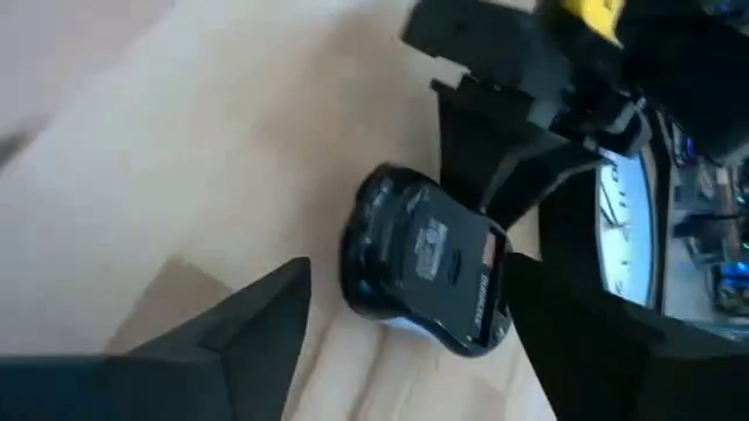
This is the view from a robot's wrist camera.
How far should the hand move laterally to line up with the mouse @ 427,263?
Right by 0.9 centimetres
